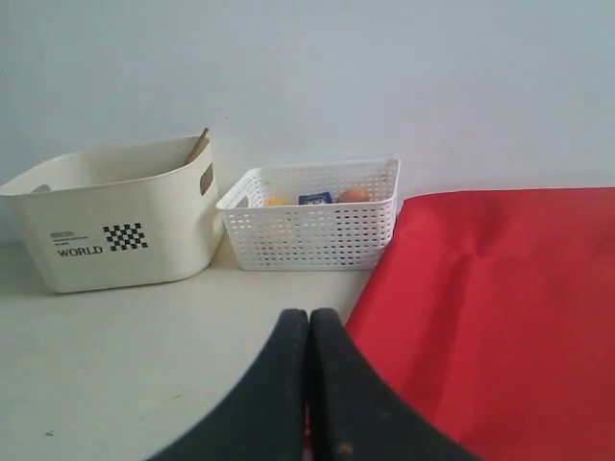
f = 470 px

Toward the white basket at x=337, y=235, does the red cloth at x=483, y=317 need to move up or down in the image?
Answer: up
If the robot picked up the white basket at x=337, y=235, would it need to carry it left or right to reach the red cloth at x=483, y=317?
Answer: right
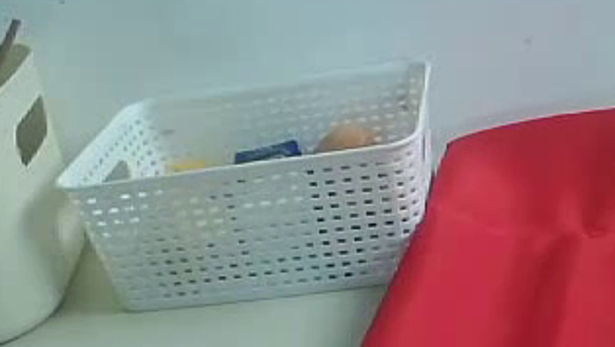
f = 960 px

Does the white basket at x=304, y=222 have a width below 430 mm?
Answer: yep
